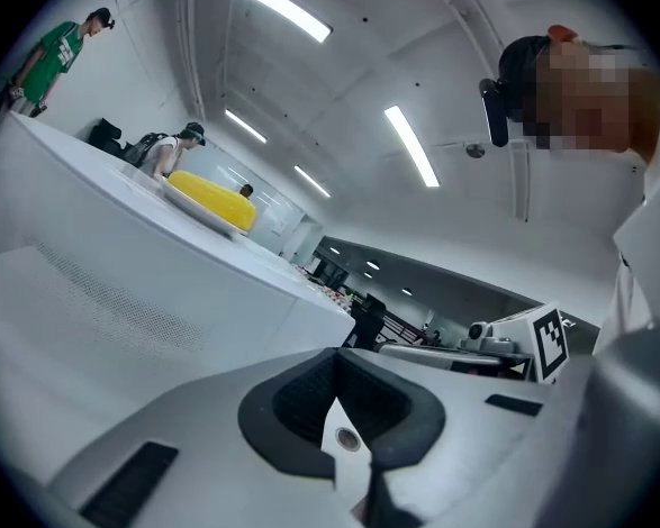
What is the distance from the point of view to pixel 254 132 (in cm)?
322.1

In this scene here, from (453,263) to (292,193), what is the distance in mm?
4557

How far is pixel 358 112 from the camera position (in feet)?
8.12

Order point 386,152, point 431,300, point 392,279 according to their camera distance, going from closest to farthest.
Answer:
point 386,152
point 431,300
point 392,279

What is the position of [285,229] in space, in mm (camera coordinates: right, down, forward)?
(-1380, -1055, 5091)

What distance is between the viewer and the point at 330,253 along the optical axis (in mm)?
5898

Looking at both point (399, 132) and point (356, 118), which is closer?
point (399, 132)

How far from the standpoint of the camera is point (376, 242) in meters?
4.13

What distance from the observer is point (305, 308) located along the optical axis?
0.553ft

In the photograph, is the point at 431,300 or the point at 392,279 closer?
the point at 431,300

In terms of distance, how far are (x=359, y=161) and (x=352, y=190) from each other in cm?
137.3

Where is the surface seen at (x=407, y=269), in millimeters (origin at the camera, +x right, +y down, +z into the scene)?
(2884, 183, 5980)

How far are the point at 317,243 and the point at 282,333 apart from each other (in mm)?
5524

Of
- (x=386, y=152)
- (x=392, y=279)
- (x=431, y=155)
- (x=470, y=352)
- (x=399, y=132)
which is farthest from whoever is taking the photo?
(x=392, y=279)

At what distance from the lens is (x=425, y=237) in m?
3.20

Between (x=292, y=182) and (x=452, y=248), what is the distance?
454.9cm

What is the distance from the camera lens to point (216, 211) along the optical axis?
0.19 metres

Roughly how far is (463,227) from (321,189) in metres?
3.48

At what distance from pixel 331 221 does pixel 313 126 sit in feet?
9.65

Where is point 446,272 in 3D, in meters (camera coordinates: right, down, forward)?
(2.106, 0.146, 2.699)

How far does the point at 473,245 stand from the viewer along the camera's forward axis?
2431 millimetres

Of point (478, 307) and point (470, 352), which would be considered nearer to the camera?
point (470, 352)

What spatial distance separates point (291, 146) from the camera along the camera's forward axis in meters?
4.31
